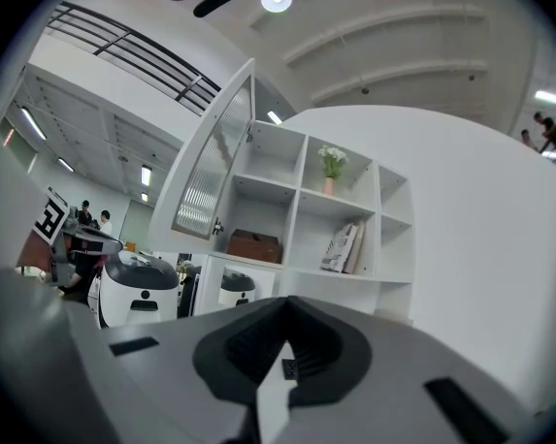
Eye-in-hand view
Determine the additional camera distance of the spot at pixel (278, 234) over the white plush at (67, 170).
I don't see any white plush in this image.
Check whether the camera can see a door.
yes
